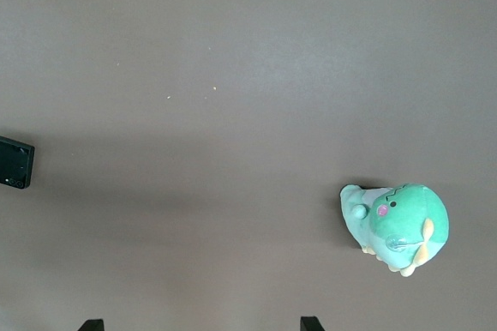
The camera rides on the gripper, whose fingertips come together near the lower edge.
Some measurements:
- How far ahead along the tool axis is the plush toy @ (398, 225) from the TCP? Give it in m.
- Roughly 0.290 metres ahead of the tips.
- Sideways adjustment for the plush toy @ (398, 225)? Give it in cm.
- 25.4 centimetres right, approximately.
